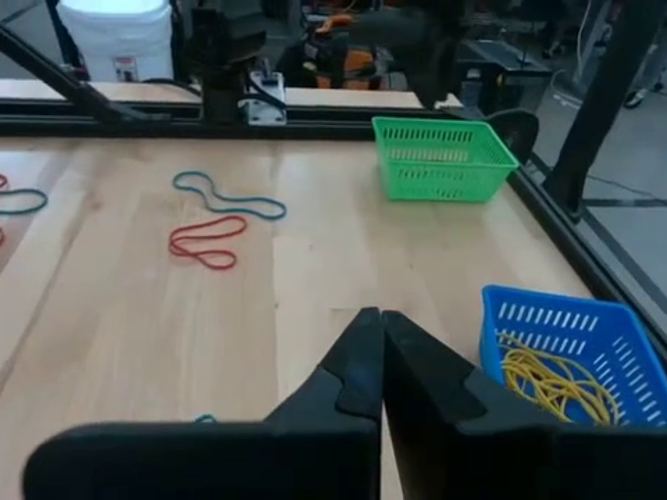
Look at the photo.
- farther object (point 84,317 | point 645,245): Point 645,245.
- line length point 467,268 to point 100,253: 34.8 cm.
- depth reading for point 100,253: 41.5 cm.
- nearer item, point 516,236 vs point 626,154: Point 516,236.
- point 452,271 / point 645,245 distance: 195.5 cm.
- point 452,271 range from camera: 43.6 cm.
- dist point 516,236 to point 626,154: 272.3 cm.
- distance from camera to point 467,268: 44.1 cm.
